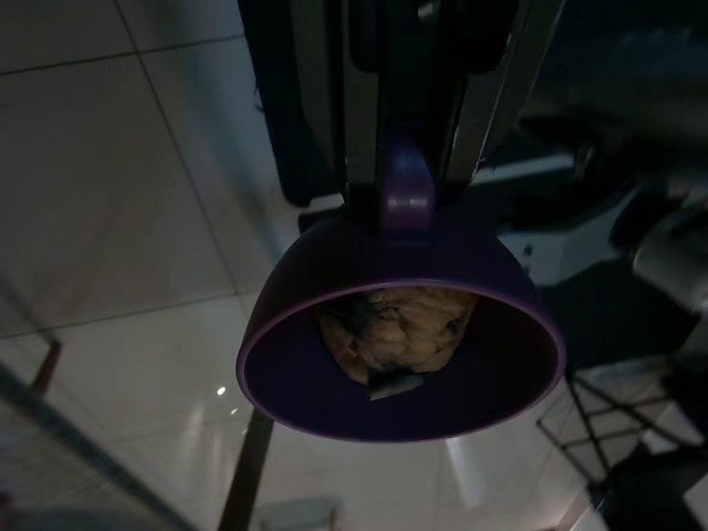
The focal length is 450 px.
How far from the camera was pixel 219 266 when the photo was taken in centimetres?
93.7

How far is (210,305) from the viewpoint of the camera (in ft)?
3.197

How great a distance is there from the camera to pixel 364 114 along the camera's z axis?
0.068 metres

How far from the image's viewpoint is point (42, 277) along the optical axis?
35.98 inches

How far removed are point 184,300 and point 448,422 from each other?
92.7cm

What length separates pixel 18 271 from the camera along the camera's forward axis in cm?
90.0

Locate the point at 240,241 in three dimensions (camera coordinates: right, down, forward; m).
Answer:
(-0.231, -0.039, 0.910)

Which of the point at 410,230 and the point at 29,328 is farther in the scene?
the point at 29,328

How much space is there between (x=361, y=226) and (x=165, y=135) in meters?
0.786

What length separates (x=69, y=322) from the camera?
3.255 feet

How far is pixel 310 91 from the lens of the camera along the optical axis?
0.068 m

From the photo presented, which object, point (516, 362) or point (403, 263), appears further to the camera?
point (516, 362)

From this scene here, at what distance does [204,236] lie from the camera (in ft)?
2.930

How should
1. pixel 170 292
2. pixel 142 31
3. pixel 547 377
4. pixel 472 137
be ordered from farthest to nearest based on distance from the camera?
pixel 170 292 → pixel 142 31 → pixel 547 377 → pixel 472 137

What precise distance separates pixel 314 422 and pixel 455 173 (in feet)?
0.302

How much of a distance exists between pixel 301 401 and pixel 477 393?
0.054 metres

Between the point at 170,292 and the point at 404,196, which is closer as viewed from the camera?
the point at 404,196

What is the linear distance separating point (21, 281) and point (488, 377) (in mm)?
1060

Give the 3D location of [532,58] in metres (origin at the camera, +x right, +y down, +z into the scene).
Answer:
(0.025, -0.029, 0.064)

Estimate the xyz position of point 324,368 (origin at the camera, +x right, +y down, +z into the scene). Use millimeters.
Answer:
(-10, 35, 147)

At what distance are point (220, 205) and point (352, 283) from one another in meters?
0.824

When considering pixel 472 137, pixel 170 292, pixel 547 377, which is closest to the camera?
pixel 472 137

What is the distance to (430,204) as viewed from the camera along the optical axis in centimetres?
8.2
